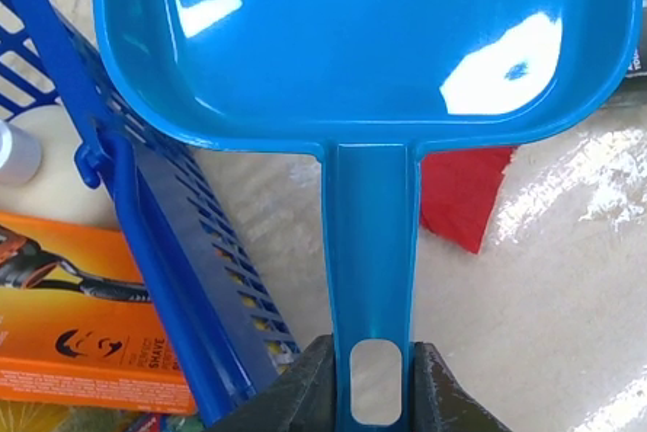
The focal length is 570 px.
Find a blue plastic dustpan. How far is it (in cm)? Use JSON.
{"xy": [367, 38], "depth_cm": 13.5}
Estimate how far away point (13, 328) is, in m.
0.239
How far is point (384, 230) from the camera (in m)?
0.127
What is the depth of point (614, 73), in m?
0.118
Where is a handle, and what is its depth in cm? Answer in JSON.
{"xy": [371, 194], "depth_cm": 12.4}
